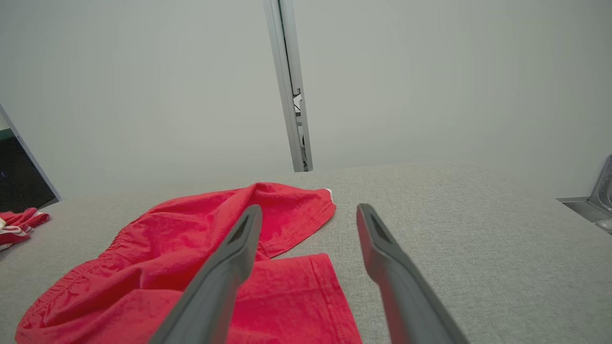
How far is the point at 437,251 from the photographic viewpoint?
247 millimetres

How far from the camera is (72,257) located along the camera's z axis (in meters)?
0.324

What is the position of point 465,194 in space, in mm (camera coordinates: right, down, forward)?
(237, 35, 343)

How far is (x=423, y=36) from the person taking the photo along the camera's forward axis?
0.588m

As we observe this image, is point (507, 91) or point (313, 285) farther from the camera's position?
point (507, 91)

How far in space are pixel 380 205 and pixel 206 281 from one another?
297mm

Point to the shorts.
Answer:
(191, 248)

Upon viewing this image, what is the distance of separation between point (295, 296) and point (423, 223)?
183 millimetres

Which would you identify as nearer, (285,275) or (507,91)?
(285,275)

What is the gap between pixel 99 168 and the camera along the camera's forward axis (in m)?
0.798

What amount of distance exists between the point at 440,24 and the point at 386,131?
11.63 inches

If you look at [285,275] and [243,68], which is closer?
[285,275]

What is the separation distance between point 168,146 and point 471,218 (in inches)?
32.18

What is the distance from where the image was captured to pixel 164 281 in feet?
0.689

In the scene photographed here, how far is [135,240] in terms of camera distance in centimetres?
25.7

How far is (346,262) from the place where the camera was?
248 mm

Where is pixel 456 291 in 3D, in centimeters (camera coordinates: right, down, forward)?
(13.3, 10.7, 20.3)

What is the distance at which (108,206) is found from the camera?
466 mm
